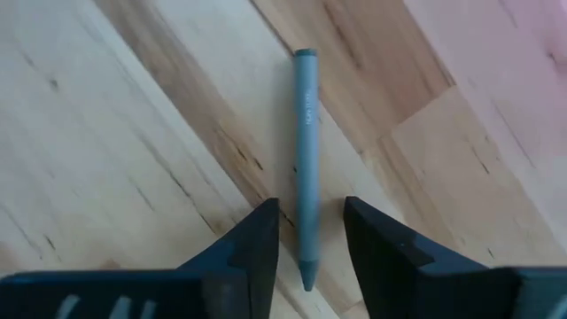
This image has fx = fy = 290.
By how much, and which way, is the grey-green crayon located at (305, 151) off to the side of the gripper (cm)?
left: 0.5 cm
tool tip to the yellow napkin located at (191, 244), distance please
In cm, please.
I can't answer that: there isn't a yellow napkin in the photo.
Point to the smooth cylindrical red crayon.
I can't spot any smooth cylindrical red crayon.
